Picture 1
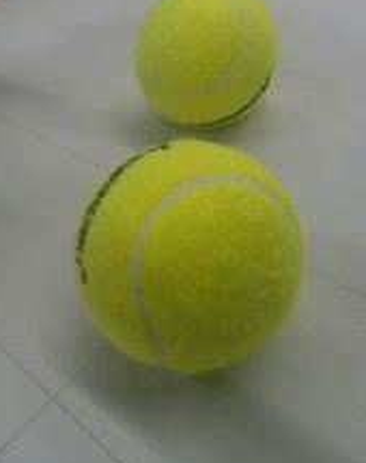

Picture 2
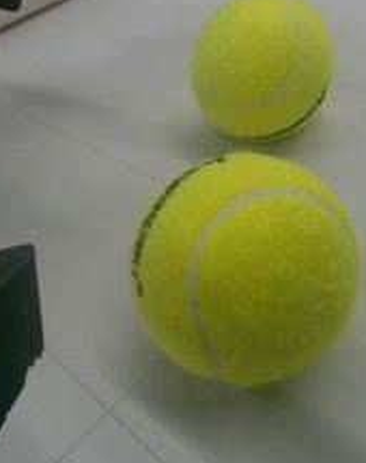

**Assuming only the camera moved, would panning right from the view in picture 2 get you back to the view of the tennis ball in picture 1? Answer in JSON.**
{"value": "yes"}

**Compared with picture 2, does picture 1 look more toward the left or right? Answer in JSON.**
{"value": "right"}

